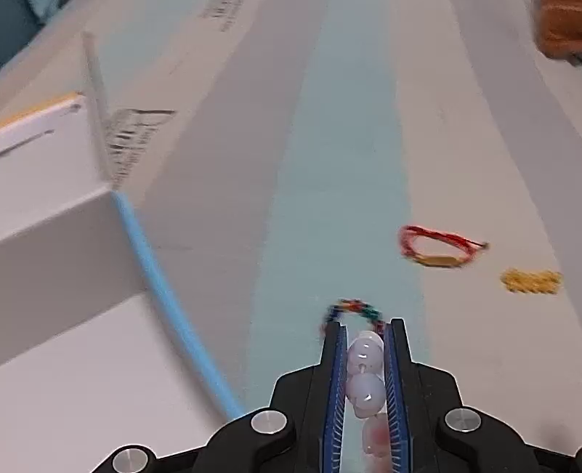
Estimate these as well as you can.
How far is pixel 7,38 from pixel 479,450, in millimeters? roughly 1221 millimeters
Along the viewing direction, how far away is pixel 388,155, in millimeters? 531 millimeters, roughly.
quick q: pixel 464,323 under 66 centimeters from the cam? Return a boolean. true
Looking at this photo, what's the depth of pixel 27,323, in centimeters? Close to 33.1 centimeters.
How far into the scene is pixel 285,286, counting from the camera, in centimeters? Approximately 39.2 centimeters.
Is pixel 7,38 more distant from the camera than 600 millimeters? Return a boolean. true
